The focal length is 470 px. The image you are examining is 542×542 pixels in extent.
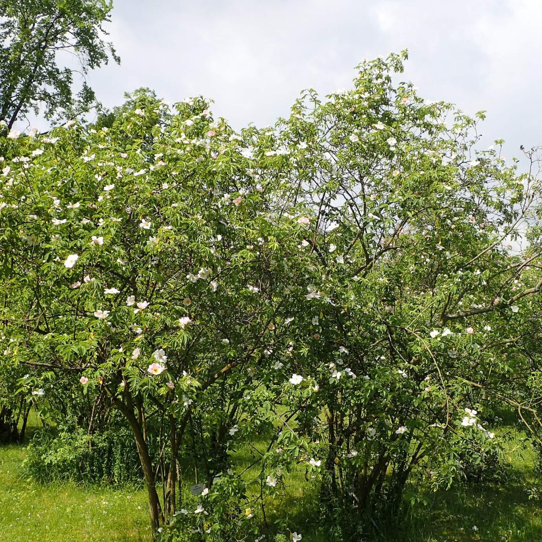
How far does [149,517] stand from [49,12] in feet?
44.7

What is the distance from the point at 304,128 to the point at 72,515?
156 inches

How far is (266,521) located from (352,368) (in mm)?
1647

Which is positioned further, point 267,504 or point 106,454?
point 106,454

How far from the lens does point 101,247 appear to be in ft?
7.75

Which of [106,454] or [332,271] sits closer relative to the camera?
[332,271]

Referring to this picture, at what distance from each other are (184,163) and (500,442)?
93.8 inches

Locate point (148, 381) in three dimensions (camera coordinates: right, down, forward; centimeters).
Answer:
(-58, 52, 223)

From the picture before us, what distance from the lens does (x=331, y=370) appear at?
2945 mm

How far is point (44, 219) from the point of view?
2550 mm

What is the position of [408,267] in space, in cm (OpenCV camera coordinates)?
(114, -3, 391)

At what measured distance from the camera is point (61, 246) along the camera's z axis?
96.1 inches

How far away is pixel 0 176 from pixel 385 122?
280 cm

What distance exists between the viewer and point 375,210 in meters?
3.32

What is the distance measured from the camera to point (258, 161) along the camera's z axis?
3.32 meters

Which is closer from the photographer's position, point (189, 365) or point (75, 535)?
point (189, 365)

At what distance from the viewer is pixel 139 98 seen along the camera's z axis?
3.37 meters

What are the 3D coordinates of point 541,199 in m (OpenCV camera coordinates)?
(1.94, -0.52, 3.39)

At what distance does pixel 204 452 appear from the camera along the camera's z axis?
3.39 metres

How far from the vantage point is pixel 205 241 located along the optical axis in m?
2.56

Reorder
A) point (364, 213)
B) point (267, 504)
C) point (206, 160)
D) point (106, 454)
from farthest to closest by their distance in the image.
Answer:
point (106, 454), point (267, 504), point (364, 213), point (206, 160)

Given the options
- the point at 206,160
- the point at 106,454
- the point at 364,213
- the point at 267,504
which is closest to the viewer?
the point at 206,160

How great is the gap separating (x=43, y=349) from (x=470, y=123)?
139 inches
